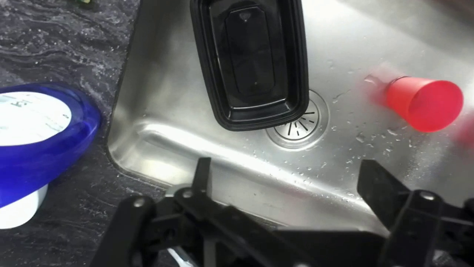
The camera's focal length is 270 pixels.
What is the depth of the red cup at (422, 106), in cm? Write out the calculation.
Real size ≈ 7.4 cm
Edges: (420, 131), (426, 79)
Size in pixels = √((426 − 420)² + (131 − 79)²) = 52 px
Distance from the camera = focal length × real size ÷ size in pixels = 270 × 7.4 ÷ 52 = 38.4 cm
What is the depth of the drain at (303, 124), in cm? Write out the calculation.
Real size ≈ 10.9 cm
Edges: (280, 145), (326, 104)
Size in pixels = √((326 − 280)² + (145 − 104)²) = 62 px
Distance from the camera = focal length × real size ÷ size in pixels = 270 × 10.9 ÷ 62 = 47.5 cm
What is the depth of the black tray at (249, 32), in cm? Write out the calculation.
Real size ≈ 15.2 cm
Edges: (201, 66), (306, 57)
Size in pixels = √((306 − 201)² + (66 − 57)²) = 105 px
Distance from the camera = focal length × real size ÷ size in pixels = 270 × 15.2 ÷ 105 = 39.1 cm
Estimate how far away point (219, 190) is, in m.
0.418
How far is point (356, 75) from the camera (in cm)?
45.3
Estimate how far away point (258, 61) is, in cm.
44.1
